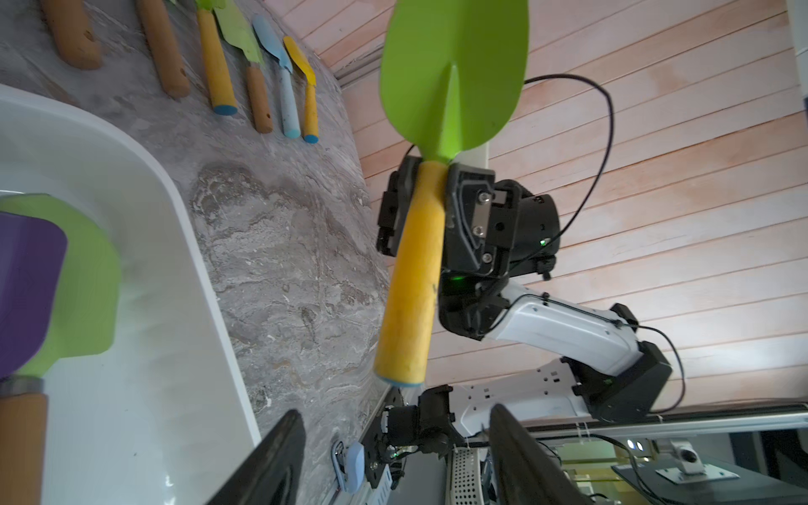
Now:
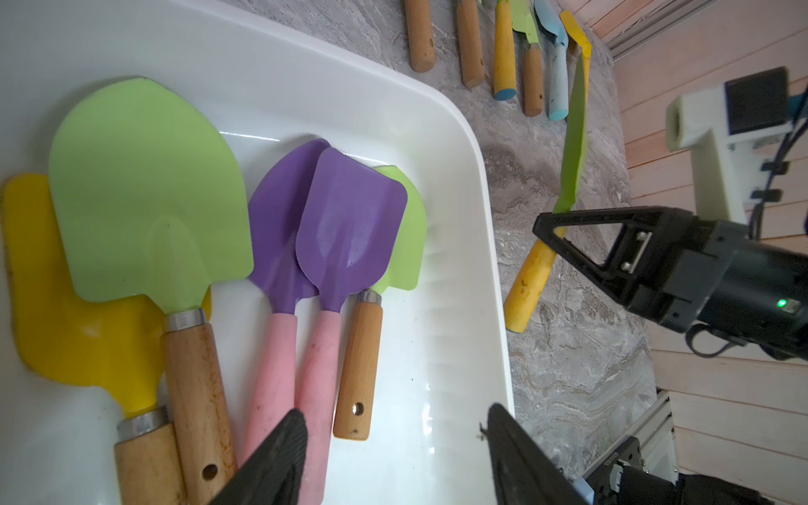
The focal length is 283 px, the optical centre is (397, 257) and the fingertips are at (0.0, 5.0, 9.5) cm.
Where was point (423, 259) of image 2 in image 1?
[121, 307]
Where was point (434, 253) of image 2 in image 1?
[136, 297]
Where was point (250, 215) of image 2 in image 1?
out of view
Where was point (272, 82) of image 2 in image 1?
out of view
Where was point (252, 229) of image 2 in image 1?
out of view
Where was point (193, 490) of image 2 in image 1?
out of view
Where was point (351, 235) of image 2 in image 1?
out of view
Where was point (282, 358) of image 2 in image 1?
out of view
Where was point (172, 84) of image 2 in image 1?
out of view
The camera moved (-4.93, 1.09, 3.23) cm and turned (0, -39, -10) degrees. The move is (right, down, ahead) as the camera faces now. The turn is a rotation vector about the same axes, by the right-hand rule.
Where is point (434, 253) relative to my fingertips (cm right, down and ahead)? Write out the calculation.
In image 1: (136, 297)
Lens distortion: small
With the camera's turn undone = (136, 297) rotated by (0, 39, 10) degrees = (376, 267)
Parallax in x = 376 - 434 = -58 px
Pixels from centre = 376 - 397 = -21 px
Depth = (focal length · move right - pixels from centre · move ahead) / parallax = (283 · (-4.93) - (-21) · 3.23) / (-58) = (-1395.19 - (-67.83)) / (-58) = -1327.36 / (-58) = 22.9 cm
Right of the camera = (x - centre x) · depth / focal length = (434 - 397) · 22.9 / 283 = 3.0 cm
Down from the camera = (y - centre y) · depth / focal length = (253 - 257) · 22.9 / 283 = -0.3 cm
From the fingertips = (right, down, depth) - fingertips = (3.0, -0.3, 22.9) - (0.0, 5.0, 9.5) = (3.0, -5.3, 13.4) cm
Is that point where the fingertips would close? no
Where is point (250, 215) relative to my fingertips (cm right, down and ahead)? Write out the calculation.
In image 1: out of view, so can't triangulate
Depth ≈ 16.6 cm
Right of the camera = (x - centre x) · depth / focal length = (250 - 397) · 16.6 / 283 = -8.6 cm
Down from the camera = (y - centre y) · depth / focal length = (215 - 257) · 16.6 / 283 = -2.5 cm
From the fingertips = (right, down, depth) - fingertips = (-8.6, -2.5, 16.6) - (0.0, 5.0, 9.5) = (-8.6, -7.5, 7.1) cm
Is that point where the fingertips would close? no
